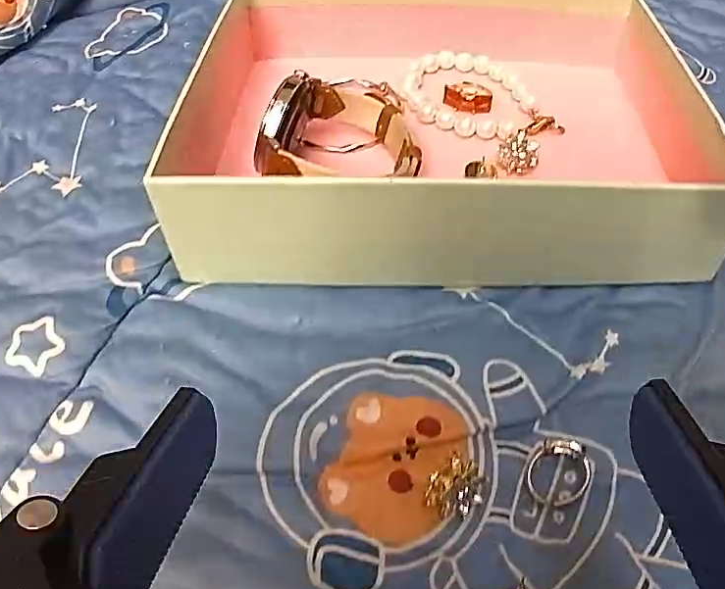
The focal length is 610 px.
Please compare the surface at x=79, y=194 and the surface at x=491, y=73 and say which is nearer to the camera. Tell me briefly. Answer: Closer: the surface at x=79, y=194
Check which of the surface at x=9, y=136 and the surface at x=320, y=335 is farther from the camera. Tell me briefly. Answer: That's the surface at x=9, y=136.
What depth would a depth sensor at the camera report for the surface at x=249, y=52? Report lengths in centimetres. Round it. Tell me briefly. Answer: Approximately 28 centimeters.
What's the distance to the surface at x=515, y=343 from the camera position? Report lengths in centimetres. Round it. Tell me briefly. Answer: It's roughly 19 centimeters from the lens.
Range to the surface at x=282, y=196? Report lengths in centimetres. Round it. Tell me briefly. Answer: The camera is 17 centimeters from the surface at x=282, y=196.
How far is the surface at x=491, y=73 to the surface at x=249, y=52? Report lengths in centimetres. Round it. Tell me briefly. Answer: I get 12 centimeters.
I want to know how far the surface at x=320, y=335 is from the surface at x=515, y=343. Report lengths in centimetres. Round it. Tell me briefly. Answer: It comes to 6 centimeters.
